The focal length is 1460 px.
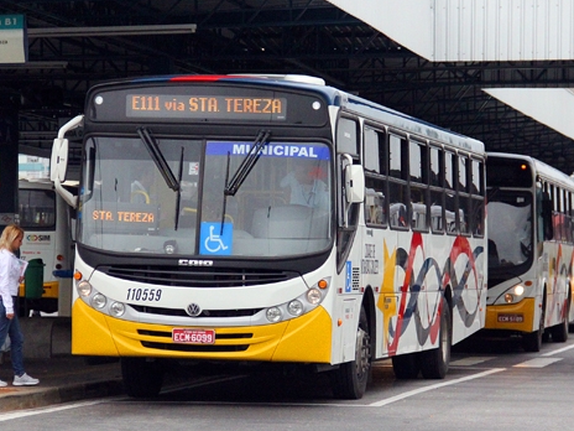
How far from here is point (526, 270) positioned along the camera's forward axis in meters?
24.2

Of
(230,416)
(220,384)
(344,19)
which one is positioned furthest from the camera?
(344,19)

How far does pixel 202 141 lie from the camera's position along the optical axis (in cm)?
1393

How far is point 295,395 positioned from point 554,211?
1226 centimetres

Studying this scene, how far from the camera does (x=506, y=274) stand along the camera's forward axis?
2425cm

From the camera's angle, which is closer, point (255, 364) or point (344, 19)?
point (255, 364)

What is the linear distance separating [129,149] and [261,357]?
236 centimetres

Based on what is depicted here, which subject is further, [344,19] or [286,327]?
[344,19]

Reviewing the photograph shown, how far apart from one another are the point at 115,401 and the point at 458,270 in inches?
245

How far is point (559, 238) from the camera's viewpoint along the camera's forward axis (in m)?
27.2

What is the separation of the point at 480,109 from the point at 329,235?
103ft

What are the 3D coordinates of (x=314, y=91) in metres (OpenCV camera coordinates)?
(0.27, -1.19, 14.00)

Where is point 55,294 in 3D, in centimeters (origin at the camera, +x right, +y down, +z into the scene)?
(-491, 166, 3110)

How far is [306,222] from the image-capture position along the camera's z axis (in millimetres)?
13734

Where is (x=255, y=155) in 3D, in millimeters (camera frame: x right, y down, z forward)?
(-297, -565, 13813)

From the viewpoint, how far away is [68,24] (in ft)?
90.9

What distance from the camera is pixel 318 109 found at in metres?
14.0

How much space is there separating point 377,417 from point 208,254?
2166mm

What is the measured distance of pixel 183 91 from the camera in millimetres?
14116

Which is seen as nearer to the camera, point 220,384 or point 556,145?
point 220,384

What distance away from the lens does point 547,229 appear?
25603mm

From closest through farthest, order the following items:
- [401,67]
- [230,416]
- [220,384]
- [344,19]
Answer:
1. [230,416]
2. [220,384]
3. [344,19]
4. [401,67]

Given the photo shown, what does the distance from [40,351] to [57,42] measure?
1493 cm
